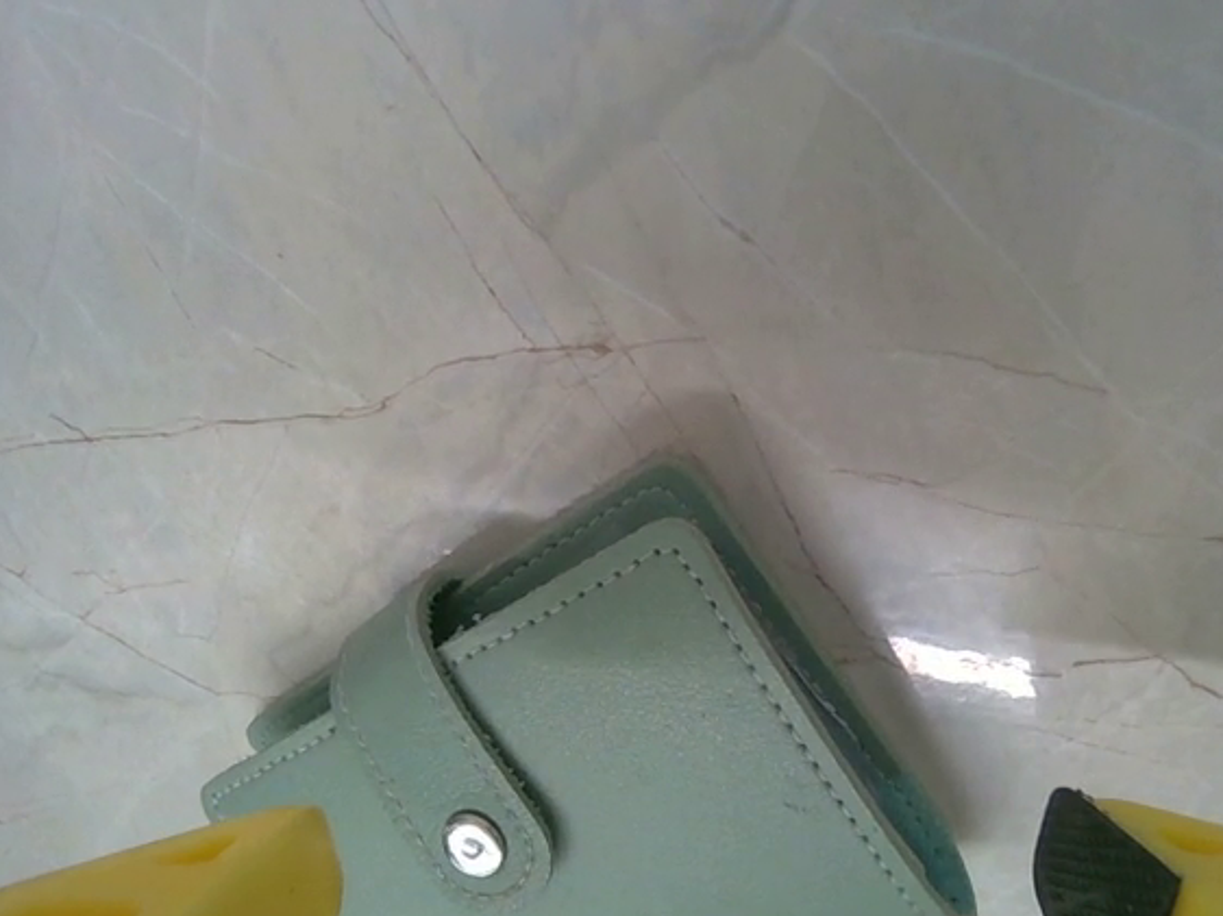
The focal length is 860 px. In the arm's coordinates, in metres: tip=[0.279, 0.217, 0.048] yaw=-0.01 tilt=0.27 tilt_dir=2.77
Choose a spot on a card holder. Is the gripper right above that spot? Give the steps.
Card holder: at (645, 803)
Where the gripper would land: (724, 753)
Gap right in the picture: about -0.011 m
Gap up in the picture: about -0.010 m
Picture right, in the arm's axes = (cos(yaw), sin(yaw)) = (cos(-0.01), sin(-0.01)) = (1.000, -0.010)
Picture up, in the arm's axes = (-sin(yaw), cos(yaw)) = (0.010, 1.000)
Move = gap right * picture right + gap up * picture up = -0.011 * (1.000, -0.010) + (-0.010) * (0.010, 1.000) = (-0.011, -0.010) m
Goal = tip + move = (0.279, 0.217) + (-0.011, -0.010) = (0.268, 0.207) m
Length of the move = sqrt((-0.011)^2 + (-0.010)^2) = 0.015 m
Lined up (within 0.02 m)? 0.015 < 0.02, so yes
